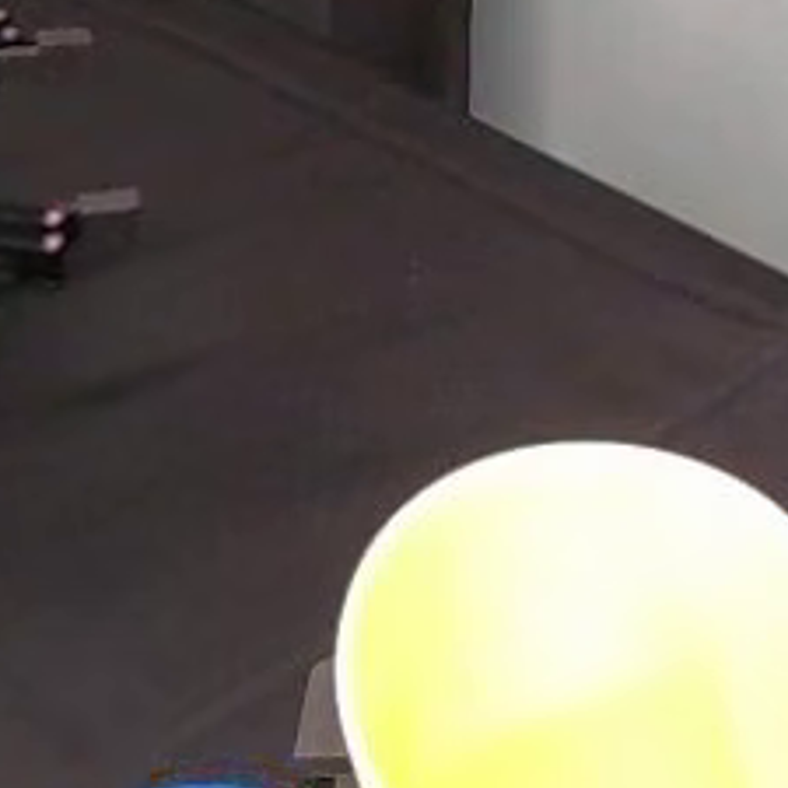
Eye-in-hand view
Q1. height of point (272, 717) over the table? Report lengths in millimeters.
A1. 0 millimeters.

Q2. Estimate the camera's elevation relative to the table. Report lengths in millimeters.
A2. 306 millimeters.

